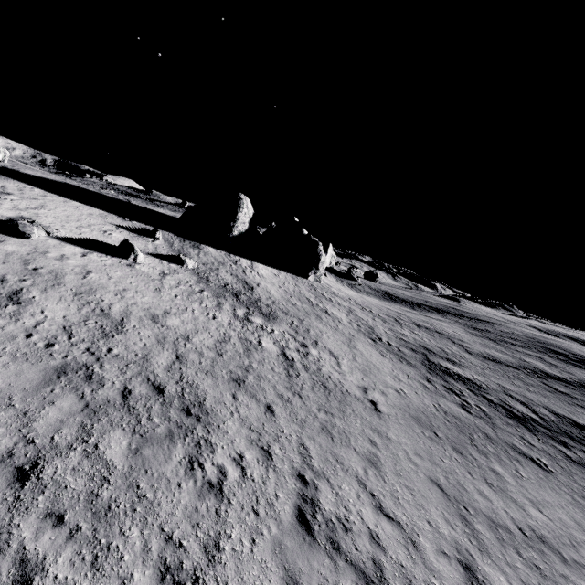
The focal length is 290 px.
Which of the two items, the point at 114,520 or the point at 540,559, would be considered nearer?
the point at 114,520

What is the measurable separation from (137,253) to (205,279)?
17.3ft

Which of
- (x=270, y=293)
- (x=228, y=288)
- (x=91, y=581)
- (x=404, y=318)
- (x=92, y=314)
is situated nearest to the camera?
(x=91, y=581)

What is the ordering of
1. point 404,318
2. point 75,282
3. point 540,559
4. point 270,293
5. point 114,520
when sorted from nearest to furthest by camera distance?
point 114,520 → point 540,559 → point 75,282 → point 270,293 → point 404,318

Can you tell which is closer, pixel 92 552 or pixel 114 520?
pixel 92 552

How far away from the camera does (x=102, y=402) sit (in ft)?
28.0

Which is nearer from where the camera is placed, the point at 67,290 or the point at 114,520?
the point at 114,520

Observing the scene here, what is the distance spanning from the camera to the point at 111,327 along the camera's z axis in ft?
40.1

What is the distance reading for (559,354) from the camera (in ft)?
142

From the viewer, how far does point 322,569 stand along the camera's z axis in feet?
21.1

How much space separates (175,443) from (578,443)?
75.4 ft

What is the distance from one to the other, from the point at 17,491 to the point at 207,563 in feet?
13.0

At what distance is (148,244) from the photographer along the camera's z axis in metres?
24.3

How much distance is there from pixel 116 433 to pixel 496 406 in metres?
22.3

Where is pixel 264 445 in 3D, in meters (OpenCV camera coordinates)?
(-0.89, 4.91, 9.38)

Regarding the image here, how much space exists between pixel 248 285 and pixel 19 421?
20.5 meters

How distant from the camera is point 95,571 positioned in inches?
198

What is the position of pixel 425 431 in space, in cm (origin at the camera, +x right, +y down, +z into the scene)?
(626, 656, 1377)

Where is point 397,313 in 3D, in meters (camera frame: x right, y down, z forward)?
(15.35, 3.15, 42.91)

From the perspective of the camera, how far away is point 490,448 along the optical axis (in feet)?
46.5

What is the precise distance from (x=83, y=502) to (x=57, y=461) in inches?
49.1

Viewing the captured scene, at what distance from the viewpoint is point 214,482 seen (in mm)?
7480

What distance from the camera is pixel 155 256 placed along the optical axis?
22766 millimetres
